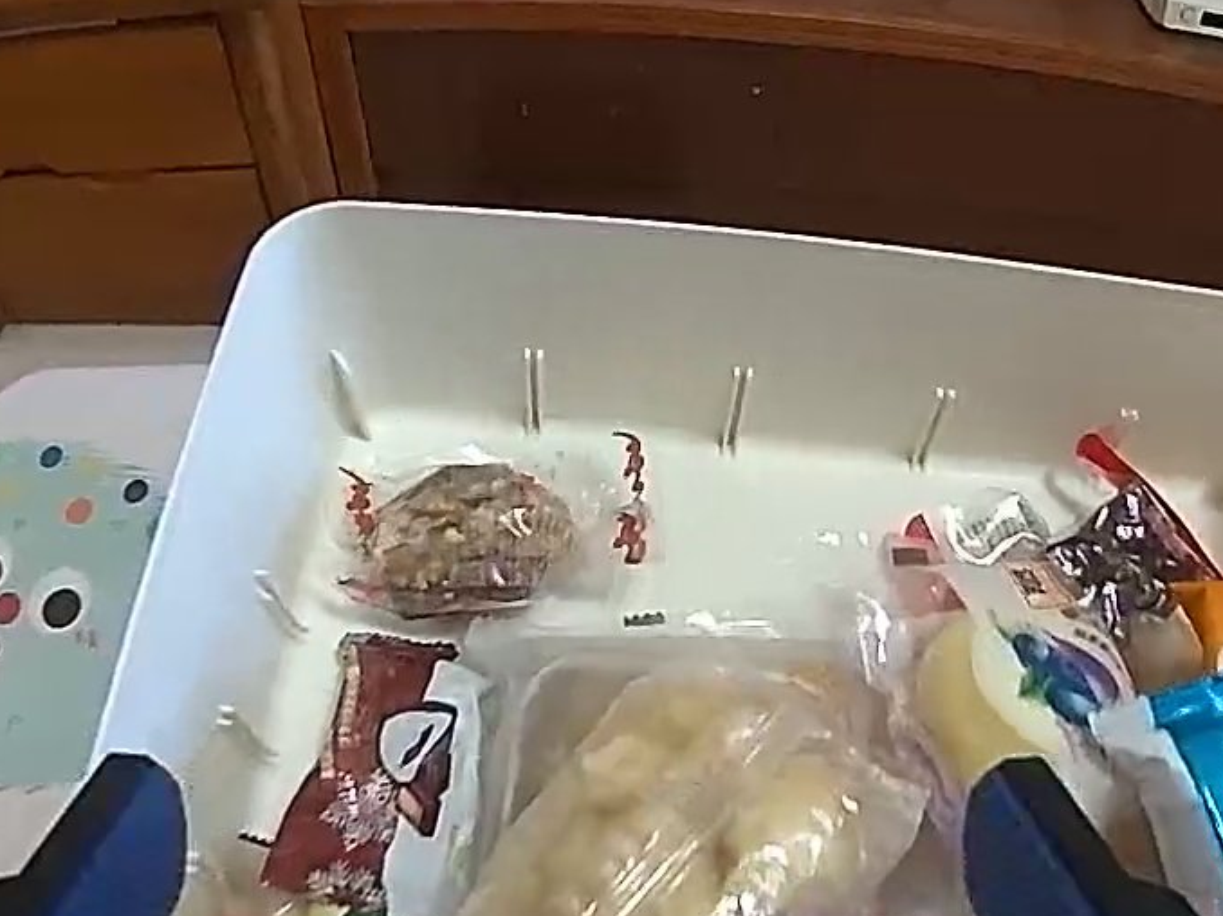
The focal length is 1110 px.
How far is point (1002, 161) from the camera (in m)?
1.071
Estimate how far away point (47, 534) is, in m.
0.325
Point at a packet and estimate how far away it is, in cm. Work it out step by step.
Location: (383, 819)
Endpoints: (319, 757), (477, 797)
Apparent size = sqrt((477 - 319)**2 + (797 - 757)**2) = 163 px
Real size ~ 4.0 cm
Depth = focal length * real size / apparent size = 1110 * 4.0 / 163 = 27.2 cm
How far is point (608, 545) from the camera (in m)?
0.315
